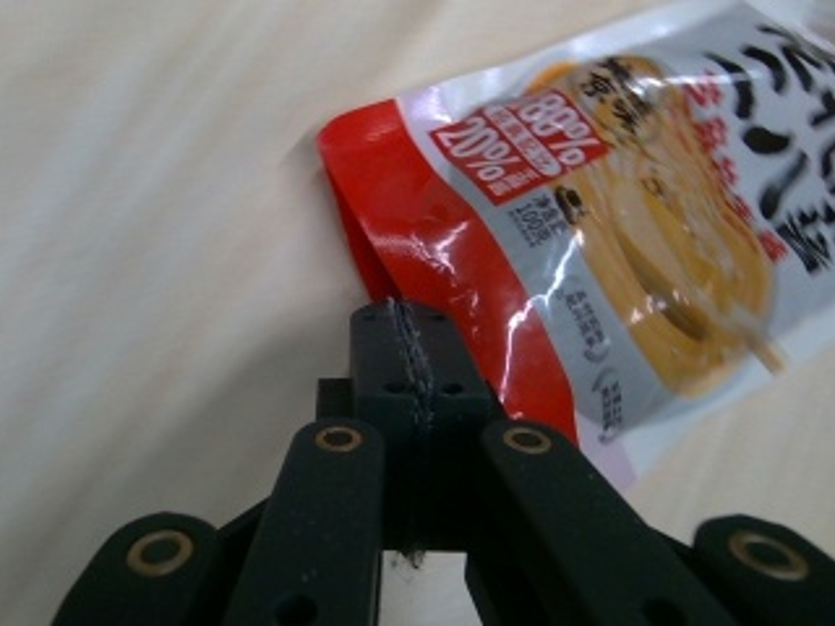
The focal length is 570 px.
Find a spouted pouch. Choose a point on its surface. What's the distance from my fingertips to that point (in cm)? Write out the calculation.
Where the fingertips would meet: pixel (395, 351), depth ~ 11.4 cm
Spouted pouch: pixel (656, 223), depth ~ 12.4 cm
Forward = object depth - fingertip depth = 12.4 - 11.4 = 1.0 cm
Right of the fingertips ~ 5.8 cm
Down from the fingertips ~ -2.7 cm
Total distance = sqrt(forward**2 + right**2 + down**2) = sqrt(1.0**2 + 5.8**2 + (-2.7)**2) = 6.5 cm
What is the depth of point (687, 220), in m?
0.127
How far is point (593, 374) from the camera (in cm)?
10.6
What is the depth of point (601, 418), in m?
0.108
